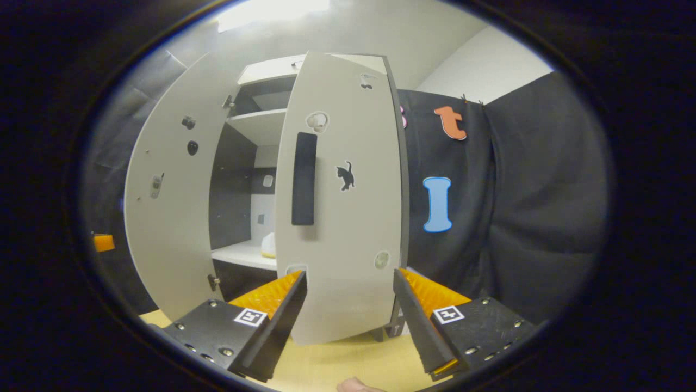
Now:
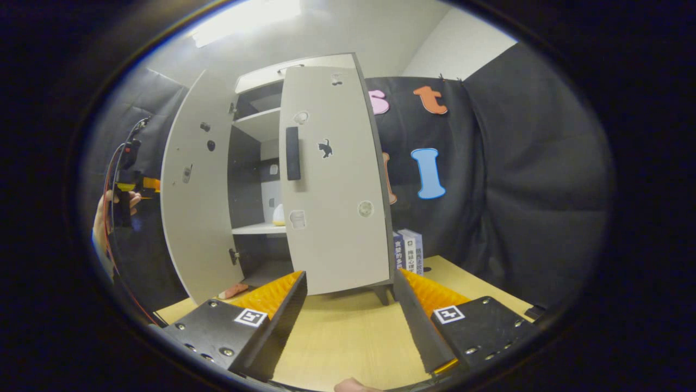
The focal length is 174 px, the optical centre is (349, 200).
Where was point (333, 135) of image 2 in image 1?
[353, 160]
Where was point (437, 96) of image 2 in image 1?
[458, 118]
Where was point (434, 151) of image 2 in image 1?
[447, 181]
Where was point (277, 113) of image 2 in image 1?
[282, 115]
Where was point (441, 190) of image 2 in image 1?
[448, 224]
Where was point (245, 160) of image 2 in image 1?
[236, 167]
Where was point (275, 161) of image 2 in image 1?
[271, 171]
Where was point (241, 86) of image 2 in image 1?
[246, 77]
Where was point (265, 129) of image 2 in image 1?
[265, 131]
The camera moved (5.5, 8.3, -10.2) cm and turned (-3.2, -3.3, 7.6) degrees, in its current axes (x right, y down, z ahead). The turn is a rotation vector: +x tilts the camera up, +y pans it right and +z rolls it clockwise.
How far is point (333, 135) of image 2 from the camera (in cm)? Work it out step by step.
Match in image 1: (353, 160)
Lens distortion: too large to triangulate
Estimated depth ≈ 41.4 cm
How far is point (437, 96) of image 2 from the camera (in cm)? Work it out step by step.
Match in image 1: (458, 118)
Lens distortion: too large to triangulate
Estimated depth ≈ 85.6 cm
